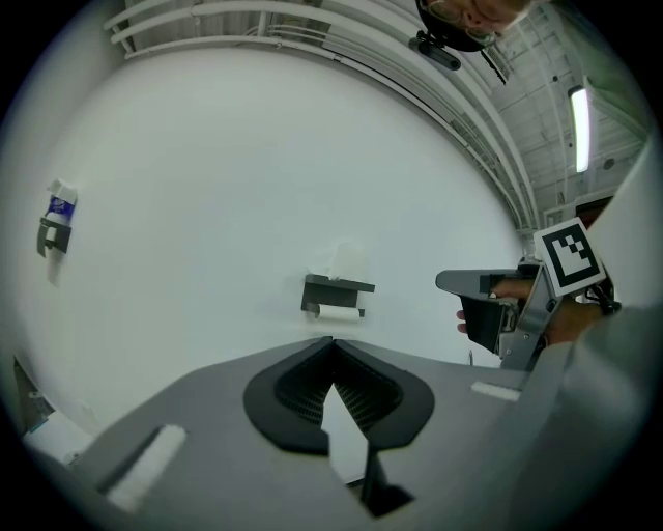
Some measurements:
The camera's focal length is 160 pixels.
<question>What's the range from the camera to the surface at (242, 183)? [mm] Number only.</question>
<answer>394</answer>
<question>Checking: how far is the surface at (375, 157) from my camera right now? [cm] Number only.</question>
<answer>60</answer>
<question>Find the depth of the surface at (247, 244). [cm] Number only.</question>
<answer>38</answer>
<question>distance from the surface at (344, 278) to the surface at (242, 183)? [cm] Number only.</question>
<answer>42</answer>
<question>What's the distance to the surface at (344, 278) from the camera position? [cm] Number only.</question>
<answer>47</answer>
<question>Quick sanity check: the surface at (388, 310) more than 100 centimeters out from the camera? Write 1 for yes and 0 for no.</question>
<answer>0</answer>
